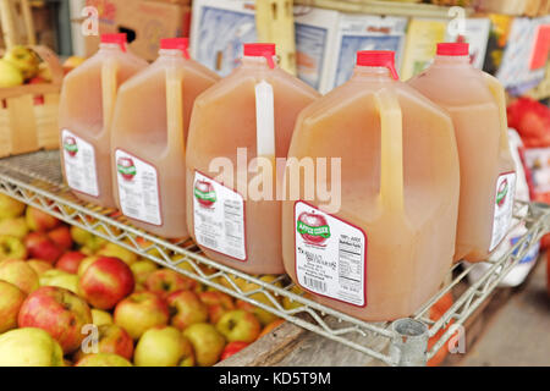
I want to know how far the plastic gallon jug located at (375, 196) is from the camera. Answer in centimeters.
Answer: 77.2 cm
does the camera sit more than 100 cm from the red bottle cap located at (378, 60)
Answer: no
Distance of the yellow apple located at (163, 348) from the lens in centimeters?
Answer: 103.5 cm
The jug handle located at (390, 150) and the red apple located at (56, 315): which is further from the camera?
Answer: the red apple
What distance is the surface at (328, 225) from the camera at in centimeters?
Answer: 78.3 cm
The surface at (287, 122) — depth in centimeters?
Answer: 86.0 cm
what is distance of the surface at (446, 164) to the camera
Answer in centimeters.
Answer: 78.6 cm
